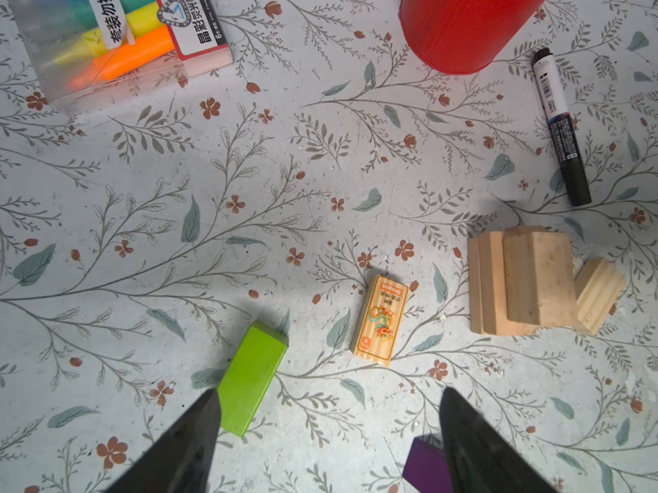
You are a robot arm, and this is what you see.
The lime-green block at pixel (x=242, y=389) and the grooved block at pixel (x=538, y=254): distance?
8.5 inches.
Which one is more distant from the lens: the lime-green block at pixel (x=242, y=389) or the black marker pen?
The black marker pen.
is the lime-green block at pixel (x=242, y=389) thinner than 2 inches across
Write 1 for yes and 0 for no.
1
